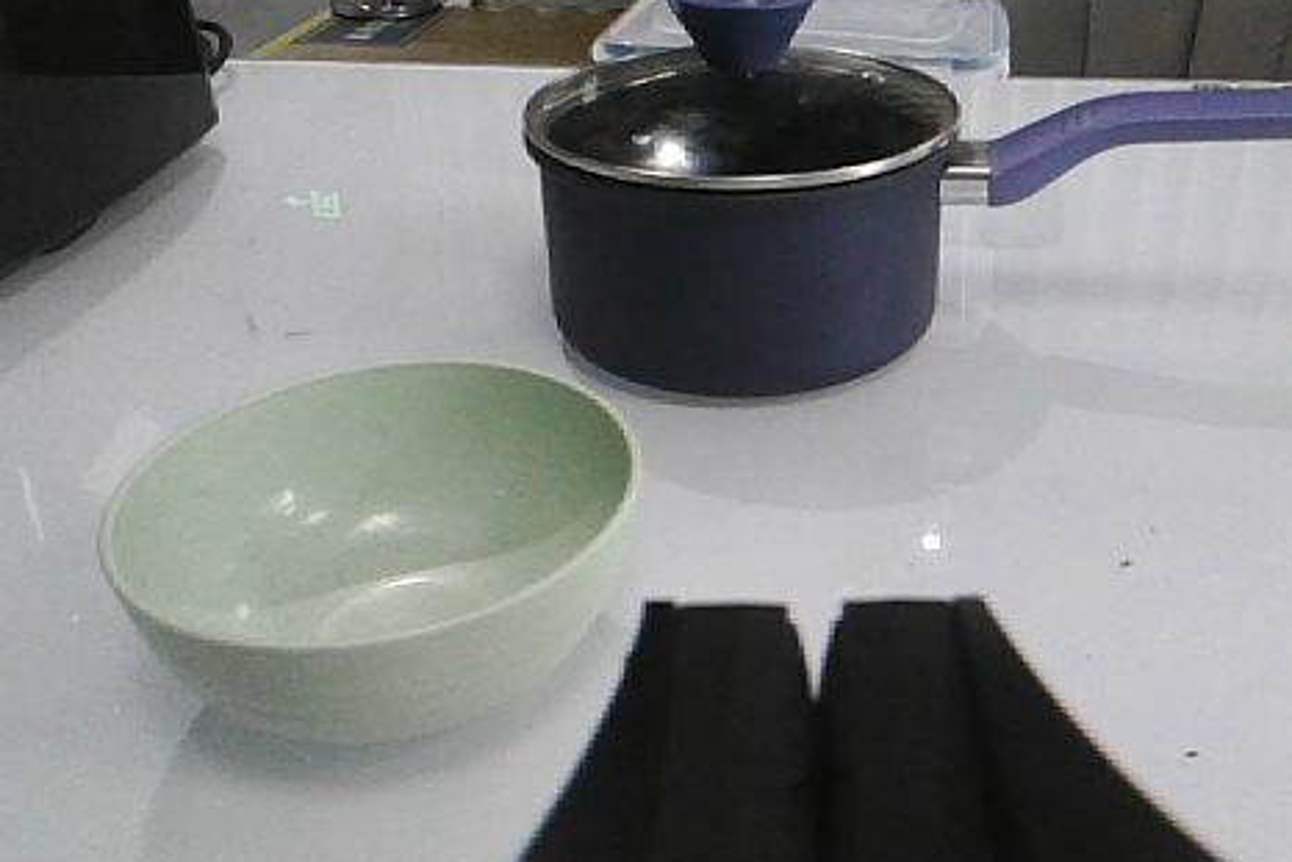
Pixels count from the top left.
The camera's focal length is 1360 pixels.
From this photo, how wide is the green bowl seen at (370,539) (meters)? approx. 0.129 meters
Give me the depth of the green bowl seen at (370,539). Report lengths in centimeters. approx. 44.7 centimeters
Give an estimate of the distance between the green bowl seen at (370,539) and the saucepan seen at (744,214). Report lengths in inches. approx. 6.6 inches
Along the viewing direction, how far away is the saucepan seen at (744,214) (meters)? approx. 0.482 meters
